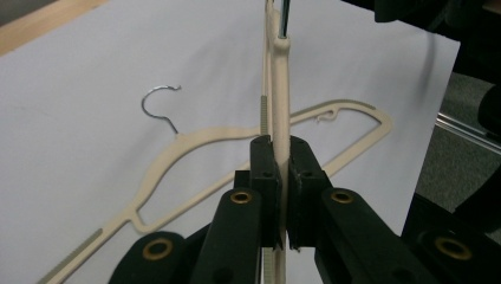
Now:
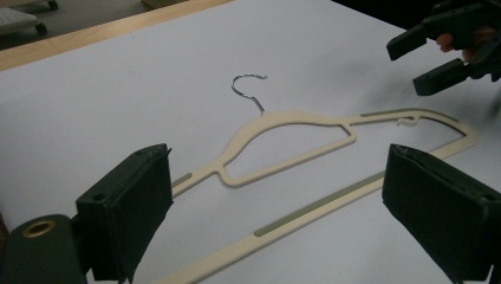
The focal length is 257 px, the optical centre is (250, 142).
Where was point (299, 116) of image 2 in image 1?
[216, 132]
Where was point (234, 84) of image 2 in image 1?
[144, 105]
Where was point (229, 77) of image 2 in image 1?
[139, 95]
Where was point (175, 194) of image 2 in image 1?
[84, 259]
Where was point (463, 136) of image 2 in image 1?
[379, 125]
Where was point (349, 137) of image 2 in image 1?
hidden
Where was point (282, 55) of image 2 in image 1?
[198, 52]
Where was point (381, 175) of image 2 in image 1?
hidden
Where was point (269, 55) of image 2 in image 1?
[184, 55]
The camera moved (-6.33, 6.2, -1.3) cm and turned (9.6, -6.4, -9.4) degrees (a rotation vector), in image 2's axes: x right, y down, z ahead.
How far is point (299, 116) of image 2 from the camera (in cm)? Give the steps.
Match in image 1: (216, 132)
Lens distortion: small
Without the rotation = (216, 132) rotated by (-9.6, 6.4, 9.4) degrees = (243, 172)
Shift in x = 243 - 299 = -56 px
Pixels from centre = 243 - 250 = -7 px
Depth = (focal length * move right - pixels from centre * move ahead) / shift = (257 * (-6.33) - (-7) * (-1.3)) / (-56) = (-1626.81 - 9.1) / (-56) = -1635.91 / (-56) = 29.2 cm
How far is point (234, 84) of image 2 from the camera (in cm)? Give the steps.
Match in image 1: (144, 105)
Lens distortion: small
Without the rotation = (144, 105) rotated by (-9.6, 6.4, 9.4) degrees = (181, 135)
Shift in x = 181 - 234 = -53 px
Pixels from centre = 181 - 250 = -69 px
Depth = (focal length * move right - pixels from centre * move ahead) / shift = (257 * (-6.33) - (-69) * (-1.3)) / (-53) = (-1626.81 - 89.7) / (-53) = -1716.51 / (-53) = 32.4 cm
